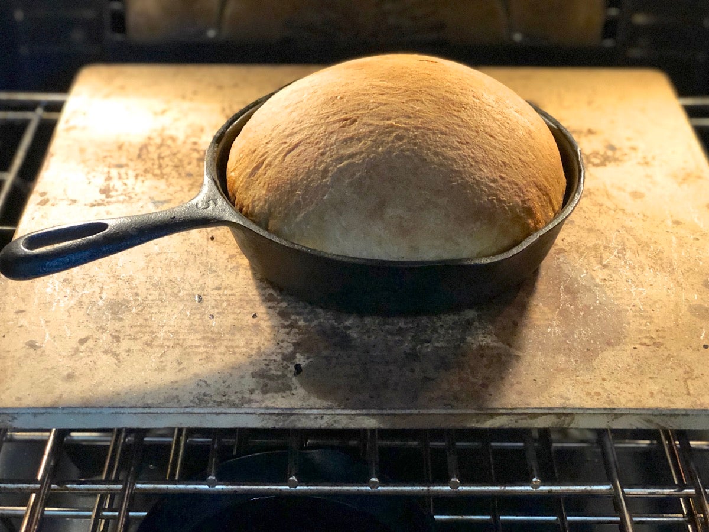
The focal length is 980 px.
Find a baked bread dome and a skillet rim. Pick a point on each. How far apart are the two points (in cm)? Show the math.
Baked bread dome: at (397, 162), depth ≈ 51.3 cm
Skillet rim: at (238, 219), depth ≈ 51.6 cm
Gap across the image ≈ 8.8 cm
Depth gap = 51.6 - 51.3 = 0.3 cm
Total distance = sqrt(gap across the image^2 + depth gap^2) = sqrt(8.8^2 + 0.3^2) = 8.8 cm
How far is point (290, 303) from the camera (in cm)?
56.9
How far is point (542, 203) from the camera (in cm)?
53.5
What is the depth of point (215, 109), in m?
0.730
